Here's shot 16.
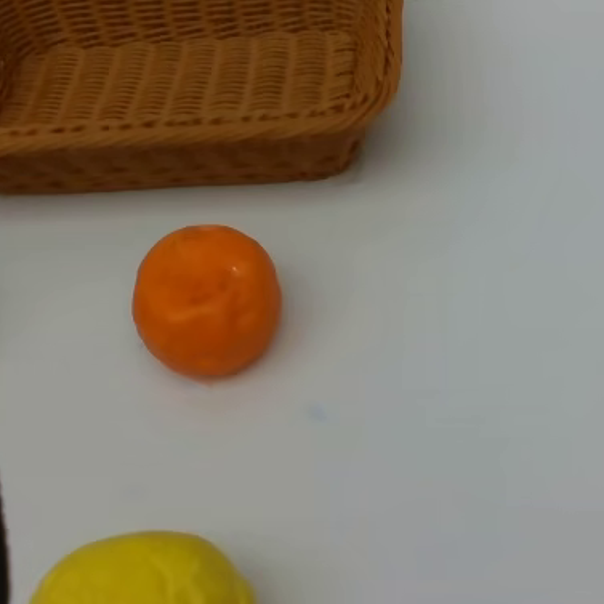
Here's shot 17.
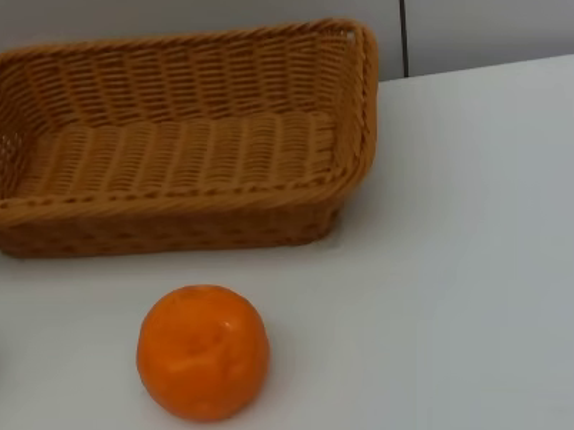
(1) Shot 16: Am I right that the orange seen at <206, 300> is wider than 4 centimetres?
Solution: Yes.
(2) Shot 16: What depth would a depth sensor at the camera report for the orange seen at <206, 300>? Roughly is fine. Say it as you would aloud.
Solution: Forty-four centimetres.
